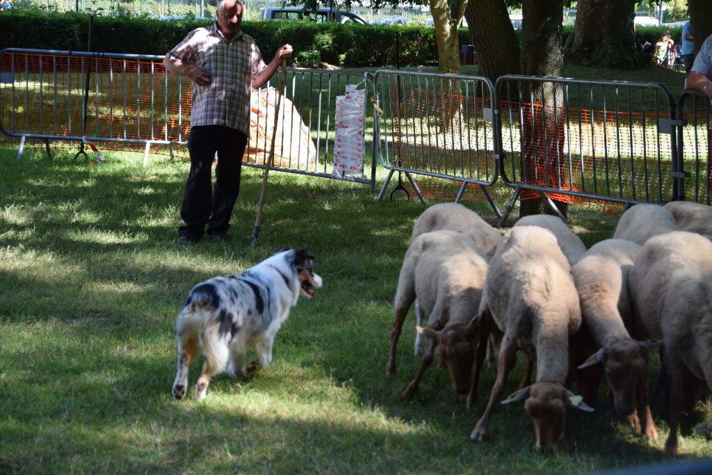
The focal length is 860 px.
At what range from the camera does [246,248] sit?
28.9 ft

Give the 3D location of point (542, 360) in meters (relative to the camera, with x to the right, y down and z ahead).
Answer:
(1.03, 0.68, 4.74)

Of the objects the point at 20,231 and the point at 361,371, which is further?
the point at 20,231

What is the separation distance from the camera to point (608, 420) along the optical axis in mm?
5273

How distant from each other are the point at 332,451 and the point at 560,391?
1.27 m

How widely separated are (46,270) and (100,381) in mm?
2795

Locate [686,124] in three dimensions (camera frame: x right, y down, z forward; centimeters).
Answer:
(330, -112, 857)

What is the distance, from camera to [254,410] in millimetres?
5203

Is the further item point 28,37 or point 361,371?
point 28,37

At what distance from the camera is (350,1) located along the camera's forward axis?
23484mm

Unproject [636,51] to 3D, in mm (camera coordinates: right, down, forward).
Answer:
(9667, -6421, 29578)

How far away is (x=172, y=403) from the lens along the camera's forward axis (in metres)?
5.24

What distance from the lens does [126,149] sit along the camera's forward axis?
14.8 metres

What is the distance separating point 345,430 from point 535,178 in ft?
18.8

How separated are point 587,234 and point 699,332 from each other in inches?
206

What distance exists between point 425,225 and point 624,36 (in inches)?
968

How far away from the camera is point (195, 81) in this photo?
8.73 metres

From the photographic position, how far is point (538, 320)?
490cm

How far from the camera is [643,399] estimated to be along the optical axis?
16.6 feet

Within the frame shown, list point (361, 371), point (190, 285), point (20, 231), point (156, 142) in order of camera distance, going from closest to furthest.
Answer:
point (361, 371), point (190, 285), point (20, 231), point (156, 142)

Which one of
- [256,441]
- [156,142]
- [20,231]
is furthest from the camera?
[156,142]

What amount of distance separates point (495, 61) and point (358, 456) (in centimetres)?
1144

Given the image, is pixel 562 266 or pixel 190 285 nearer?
pixel 562 266
